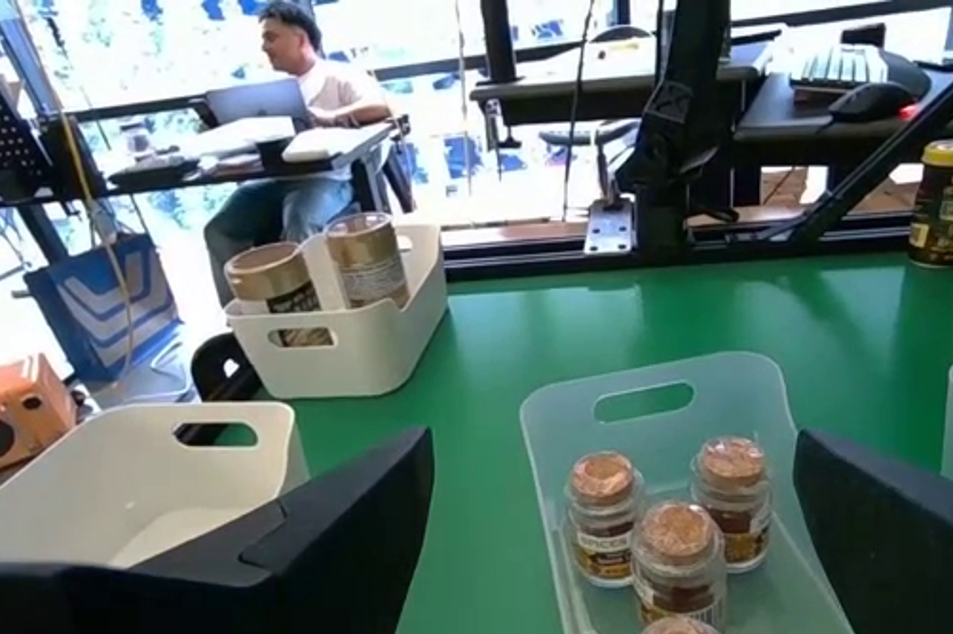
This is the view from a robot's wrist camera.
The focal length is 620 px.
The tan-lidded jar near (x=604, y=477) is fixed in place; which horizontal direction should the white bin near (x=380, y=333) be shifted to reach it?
Right
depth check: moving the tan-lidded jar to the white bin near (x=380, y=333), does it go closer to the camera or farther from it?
Farther
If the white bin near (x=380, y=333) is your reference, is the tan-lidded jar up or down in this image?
Down
